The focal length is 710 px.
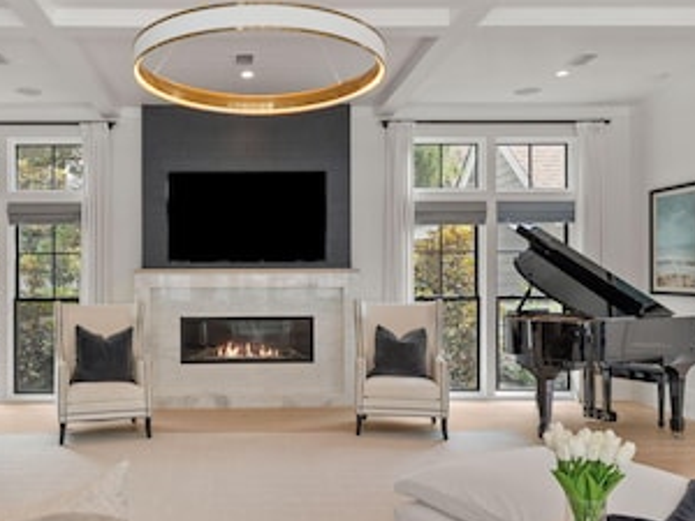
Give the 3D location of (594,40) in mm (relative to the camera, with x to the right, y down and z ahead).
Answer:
(1701, -1551, 5407)

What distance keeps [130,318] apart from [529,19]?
381cm

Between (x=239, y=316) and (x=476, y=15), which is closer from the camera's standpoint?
(x=476, y=15)

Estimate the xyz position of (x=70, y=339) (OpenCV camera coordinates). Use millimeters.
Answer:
(-2313, 658, 5646)

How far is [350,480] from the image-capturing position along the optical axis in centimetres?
446

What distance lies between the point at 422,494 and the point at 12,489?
8.54 feet

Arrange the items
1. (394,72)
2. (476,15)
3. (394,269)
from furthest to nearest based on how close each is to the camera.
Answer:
(394,269) > (394,72) > (476,15)

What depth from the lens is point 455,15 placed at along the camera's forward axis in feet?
15.7

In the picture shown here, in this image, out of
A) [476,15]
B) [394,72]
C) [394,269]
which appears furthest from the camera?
[394,269]

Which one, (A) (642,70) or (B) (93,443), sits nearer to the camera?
(B) (93,443)

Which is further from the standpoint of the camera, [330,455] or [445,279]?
[445,279]

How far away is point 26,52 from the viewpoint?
17.1 ft

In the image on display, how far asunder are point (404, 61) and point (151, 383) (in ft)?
11.4

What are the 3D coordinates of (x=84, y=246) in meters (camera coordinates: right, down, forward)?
(-2.67, -0.14, 6.90)

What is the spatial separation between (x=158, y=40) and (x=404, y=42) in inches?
95.4

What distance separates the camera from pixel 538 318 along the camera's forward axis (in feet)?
19.4

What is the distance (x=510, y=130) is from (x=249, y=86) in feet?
9.69

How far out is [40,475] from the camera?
4344 millimetres

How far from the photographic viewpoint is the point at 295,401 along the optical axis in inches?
273

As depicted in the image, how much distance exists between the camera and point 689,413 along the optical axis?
6808mm

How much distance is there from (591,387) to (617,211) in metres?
2.29

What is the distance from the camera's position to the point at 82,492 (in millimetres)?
1351

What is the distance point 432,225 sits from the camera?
7685mm
